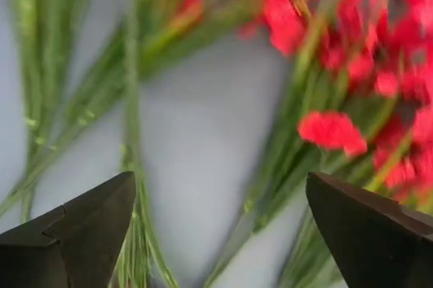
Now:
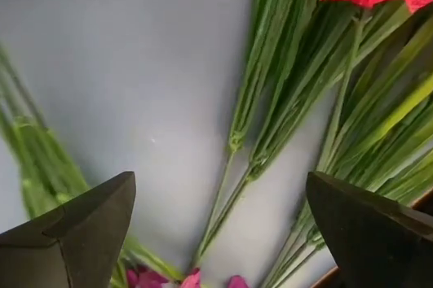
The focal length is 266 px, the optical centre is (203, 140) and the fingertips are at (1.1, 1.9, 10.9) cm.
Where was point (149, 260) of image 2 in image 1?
[169, 282]
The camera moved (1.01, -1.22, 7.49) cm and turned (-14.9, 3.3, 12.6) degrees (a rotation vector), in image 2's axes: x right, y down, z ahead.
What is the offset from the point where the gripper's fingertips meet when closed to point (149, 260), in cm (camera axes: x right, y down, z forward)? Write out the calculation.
In image 1: (169, 282)
Lens distortion: small
Corrected for the turn = (169, 282) rotated by (14.9, -3.3, -12.6) degrees = (179, 208)
Disparity in y = 208 - 260 = -52 px
Pixels from centre = 208 - 140 = 68 px
Depth = (focal length * move down - pixels from centre * move ahead) / disparity = (266 * (-1.22) - 68 * 7.49) / (-52) = (-324.52 - 509.32) / (-52) = -833.84 / (-52) = 16.0 cm
Right of the camera = (x - centre x) * depth / focal length = (149 - 203) * 16.0 / 266 = -3.2 cm
Down from the camera = (y - centre y) * depth / focal length = (260 - 140) * 16.0 / 266 = 7.2 cm
Offset = (right, down, depth) - fingertips = (-3.2, 7.2, 16.0) - (1.1, 1.9, 10.9) = (-4.3, 5.3, 5.1) cm
Between the fingers? no
